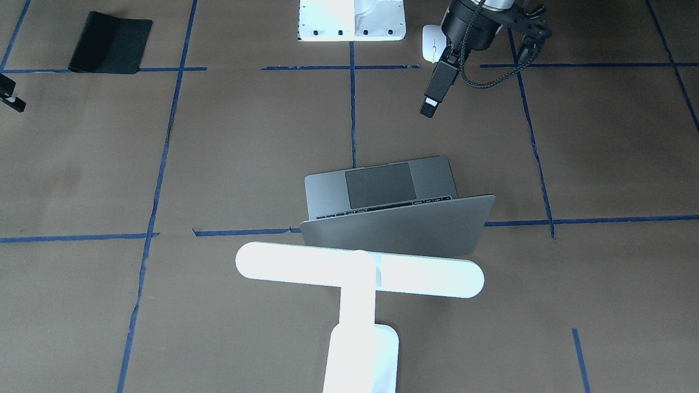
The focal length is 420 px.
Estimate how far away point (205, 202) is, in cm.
84.5
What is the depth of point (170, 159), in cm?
88.0
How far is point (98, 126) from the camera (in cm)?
90.1
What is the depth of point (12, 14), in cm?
101.3
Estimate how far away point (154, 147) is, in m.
0.886
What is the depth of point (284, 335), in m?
0.751
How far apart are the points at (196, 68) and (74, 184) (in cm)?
35.3
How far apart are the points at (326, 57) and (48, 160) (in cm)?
62.9
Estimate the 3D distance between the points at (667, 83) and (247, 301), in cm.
107.7
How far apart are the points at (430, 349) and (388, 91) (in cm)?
56.0
